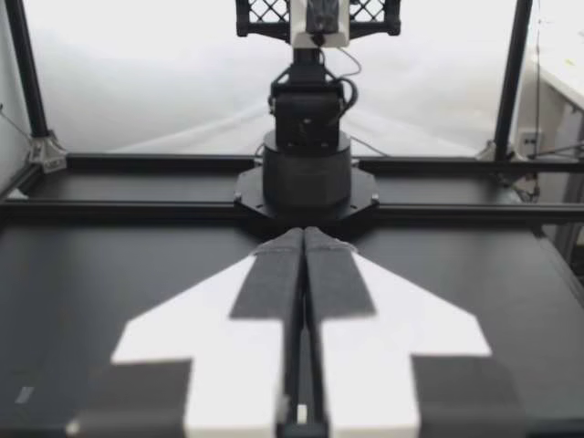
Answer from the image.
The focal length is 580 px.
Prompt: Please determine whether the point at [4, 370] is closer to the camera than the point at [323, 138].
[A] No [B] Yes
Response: [B] Yes

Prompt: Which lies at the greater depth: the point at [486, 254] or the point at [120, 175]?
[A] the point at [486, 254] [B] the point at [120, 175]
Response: [B] the point at [120, 175]

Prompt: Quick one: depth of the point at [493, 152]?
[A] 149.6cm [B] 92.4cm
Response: [B] 92.4cm

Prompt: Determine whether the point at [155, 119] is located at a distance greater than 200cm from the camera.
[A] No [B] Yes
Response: [A] No

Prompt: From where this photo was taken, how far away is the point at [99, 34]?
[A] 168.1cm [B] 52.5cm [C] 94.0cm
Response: [C] 94.0cm

